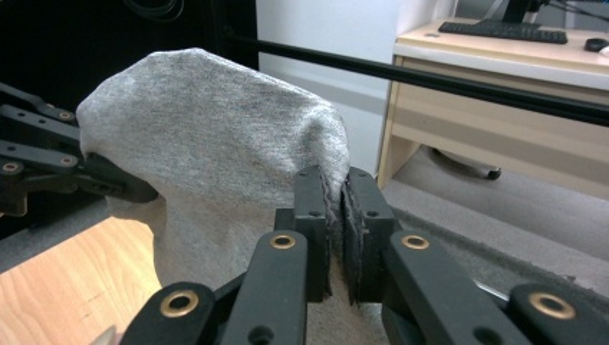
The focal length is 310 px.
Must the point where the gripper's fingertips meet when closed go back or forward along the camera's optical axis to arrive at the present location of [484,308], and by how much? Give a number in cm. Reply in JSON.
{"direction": "back", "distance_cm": 6.2}

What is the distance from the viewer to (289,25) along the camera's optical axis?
145.4 centimetres

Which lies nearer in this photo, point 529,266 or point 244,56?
point 529,266

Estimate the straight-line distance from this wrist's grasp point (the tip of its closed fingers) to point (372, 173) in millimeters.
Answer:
1463

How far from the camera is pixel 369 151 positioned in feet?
4.907

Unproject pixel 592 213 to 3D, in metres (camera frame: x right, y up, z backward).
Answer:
(1.324, -0.184, -1.417)

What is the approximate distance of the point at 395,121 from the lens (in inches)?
54.41

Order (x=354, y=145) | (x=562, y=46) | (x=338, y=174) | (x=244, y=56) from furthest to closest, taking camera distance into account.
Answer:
(x=354, y=145)
(x=244, y=56)
(x=562, y=46)
(x=338, y=174)

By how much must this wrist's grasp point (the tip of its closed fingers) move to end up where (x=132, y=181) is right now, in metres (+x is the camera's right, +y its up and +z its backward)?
(-0.109, 0.003, -0.070)

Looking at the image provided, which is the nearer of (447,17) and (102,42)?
(102,42)

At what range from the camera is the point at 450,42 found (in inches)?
44.08

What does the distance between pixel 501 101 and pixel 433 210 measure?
0.757 meters

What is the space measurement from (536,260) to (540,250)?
0.222ft

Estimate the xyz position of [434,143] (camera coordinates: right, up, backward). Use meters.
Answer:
(0.553, 0.127, -1.310)

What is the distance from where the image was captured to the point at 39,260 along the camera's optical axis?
478 mm

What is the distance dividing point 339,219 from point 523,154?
1288 millimetres

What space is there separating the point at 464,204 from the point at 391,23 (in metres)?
0.889

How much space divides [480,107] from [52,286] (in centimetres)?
129.2

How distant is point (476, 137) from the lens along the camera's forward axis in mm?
1192

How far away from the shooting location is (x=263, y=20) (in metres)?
1.540

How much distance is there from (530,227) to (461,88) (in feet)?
2.939

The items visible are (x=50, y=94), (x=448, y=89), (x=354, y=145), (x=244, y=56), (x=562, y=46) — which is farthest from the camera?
(x=354, y=145)

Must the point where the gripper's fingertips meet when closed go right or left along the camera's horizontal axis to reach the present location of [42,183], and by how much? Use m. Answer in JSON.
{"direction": "left", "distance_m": 0.144}

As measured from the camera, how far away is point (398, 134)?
1.399 meters

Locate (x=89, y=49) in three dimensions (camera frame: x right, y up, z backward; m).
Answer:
(-0.830, 0.481, -1.201)

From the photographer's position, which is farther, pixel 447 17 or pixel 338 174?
pixel 447 17

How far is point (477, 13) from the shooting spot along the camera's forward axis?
1557 millimetres
